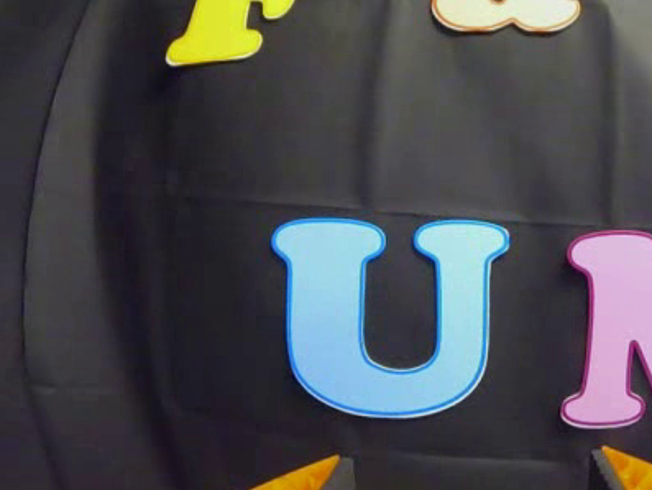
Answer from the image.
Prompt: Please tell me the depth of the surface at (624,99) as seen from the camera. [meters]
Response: 0.661 m

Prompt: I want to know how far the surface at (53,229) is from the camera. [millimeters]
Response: 856 mm

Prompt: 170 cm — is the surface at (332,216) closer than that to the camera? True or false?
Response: true

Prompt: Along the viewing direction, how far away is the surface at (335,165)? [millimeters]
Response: 778 mm

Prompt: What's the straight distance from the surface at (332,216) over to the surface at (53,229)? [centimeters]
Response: 51.3 cm

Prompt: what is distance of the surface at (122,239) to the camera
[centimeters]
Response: 88.3 cm

